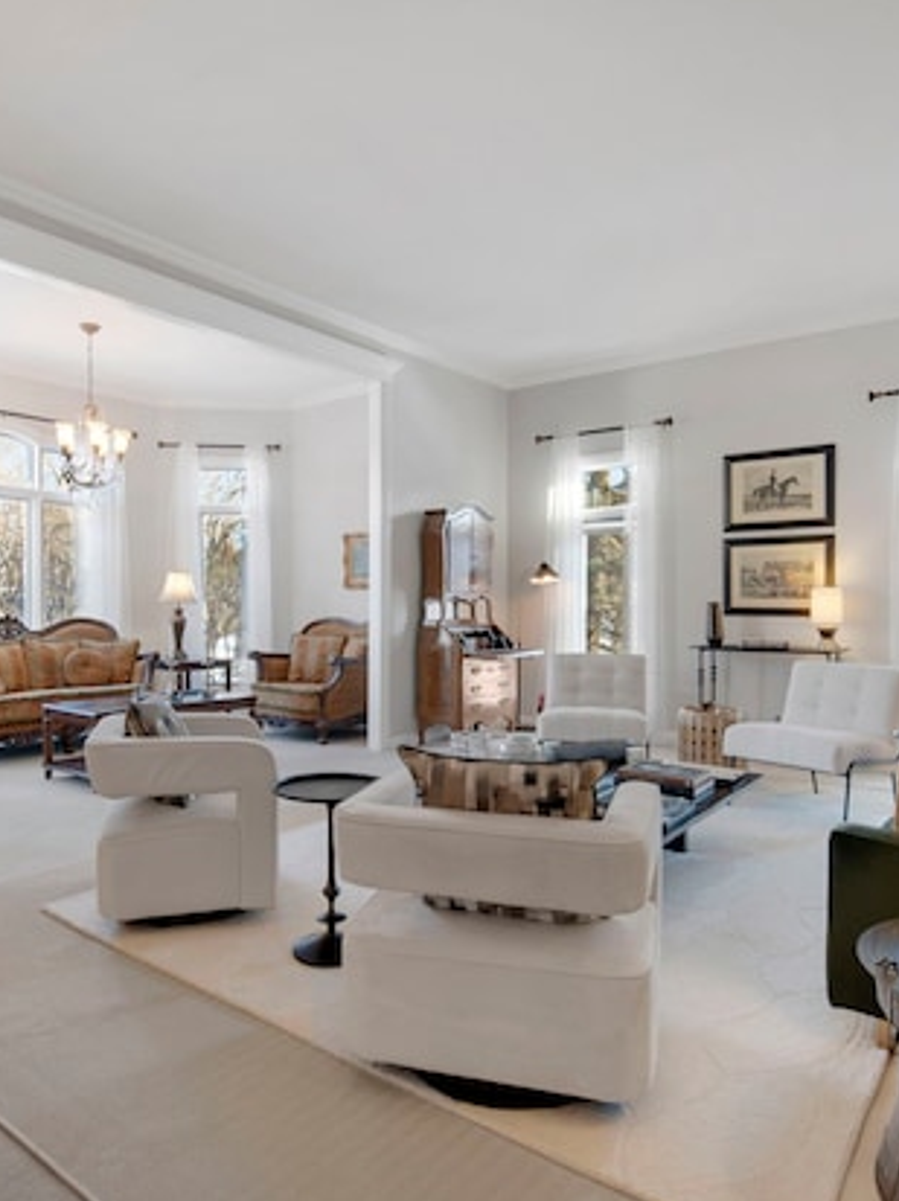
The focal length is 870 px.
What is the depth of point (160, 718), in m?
3.330
